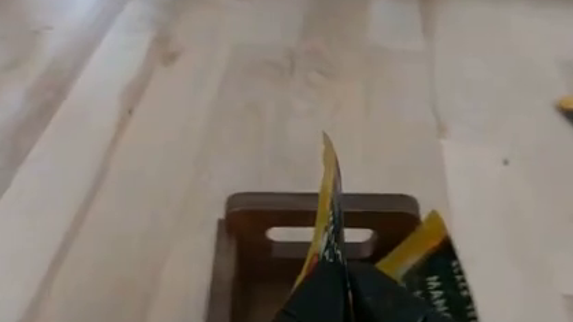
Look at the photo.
For this image, determine the depth of the spot at pixel (518, 14). [cm] 36.6 cm or so.
For the spot at pixel (428, 176) and the spot at pixel (229, 296), which is farther from the camera? Looks like the spot at pixel (428, 176).
What's the camera's distance to the spot at pixel (258, 97)? [cm] 28.9 cm or so.
Measure the spot at pixel (351, 70) to the spot at pixel (152, 23), straight line. [cm] Approximately 15.7 cm.
The spot at pixel (258, 97) to the spot at pixel (294, 163), how far? [cm] It comes to 6.1 cm.
Which is more close to camera, the spot at pixel (351, 70) or the spot at pixel (294, 163)? The spot at pixel (294, 163) sits closer.
Please report the distance between the lens and the spot at pixel (152, 23). [cm] That's 34.7 cm.
